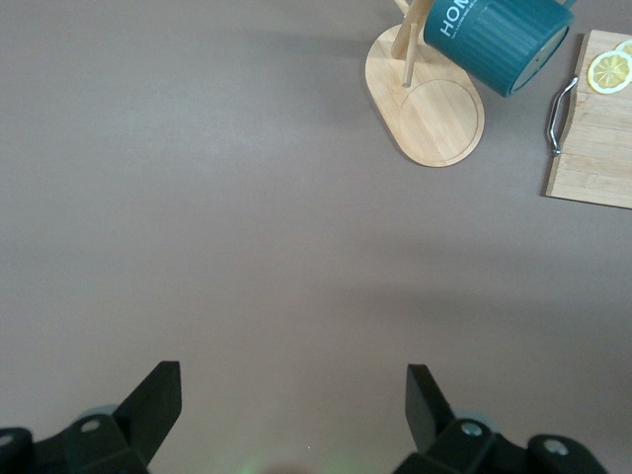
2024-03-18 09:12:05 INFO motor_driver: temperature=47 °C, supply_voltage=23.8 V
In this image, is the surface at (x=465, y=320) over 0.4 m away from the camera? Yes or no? Yes.
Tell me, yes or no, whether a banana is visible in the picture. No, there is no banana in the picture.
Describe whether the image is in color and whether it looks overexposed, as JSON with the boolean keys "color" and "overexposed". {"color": true, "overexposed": false}
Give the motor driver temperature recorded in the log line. 47 °C
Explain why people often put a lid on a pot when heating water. A lid traps heat and steam, so the water boils faster and uses less energy.
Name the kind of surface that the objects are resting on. A plain, smooth grey surface
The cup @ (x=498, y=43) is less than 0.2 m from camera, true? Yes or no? No.
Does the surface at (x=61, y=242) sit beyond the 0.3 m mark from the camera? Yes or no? Yes.
